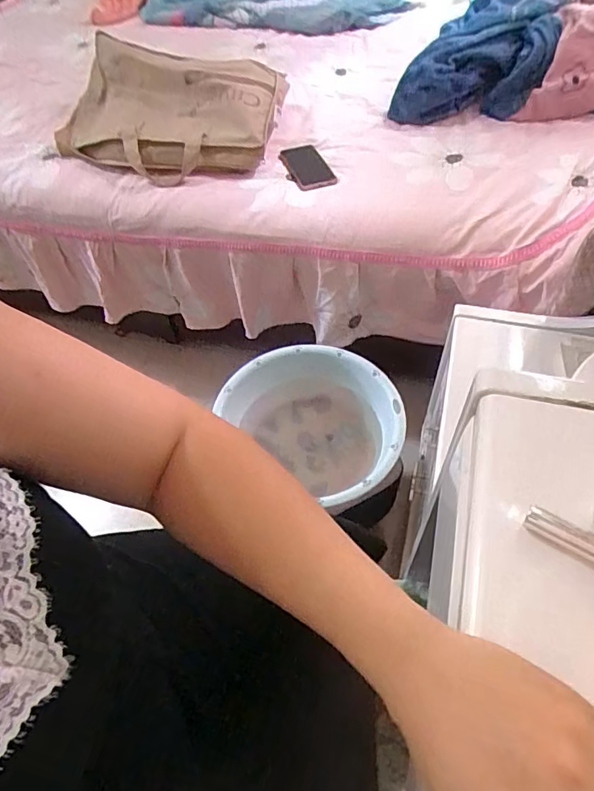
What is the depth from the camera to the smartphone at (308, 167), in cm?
104.2
